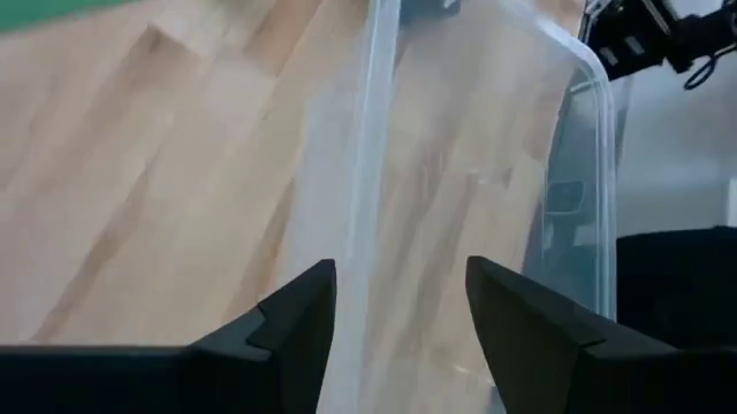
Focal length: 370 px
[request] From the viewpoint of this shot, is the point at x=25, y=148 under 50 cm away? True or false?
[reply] true
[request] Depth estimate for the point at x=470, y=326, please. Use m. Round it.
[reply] Close to 0.37 m.
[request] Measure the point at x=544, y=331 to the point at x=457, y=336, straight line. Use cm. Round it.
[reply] That's roughly 31 cm.
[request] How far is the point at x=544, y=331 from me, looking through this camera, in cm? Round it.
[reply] Roughly 7 cm.
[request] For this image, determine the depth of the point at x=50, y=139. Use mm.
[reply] Looks like 213 mm.
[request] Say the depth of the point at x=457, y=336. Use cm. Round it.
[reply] Close to 36 cm.
